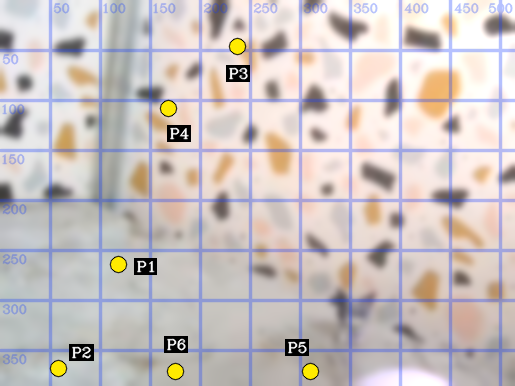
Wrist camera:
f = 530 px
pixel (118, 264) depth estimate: 71 centimeters.
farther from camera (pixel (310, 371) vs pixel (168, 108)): Pixel (168, 108).
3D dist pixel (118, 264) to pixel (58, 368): 23 centimeters.
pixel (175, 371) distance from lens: 51 centimeters.
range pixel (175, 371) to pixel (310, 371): 13 centimeters.
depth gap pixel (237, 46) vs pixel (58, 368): 36 centimeters.
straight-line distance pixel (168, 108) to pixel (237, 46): 15 centimeters.
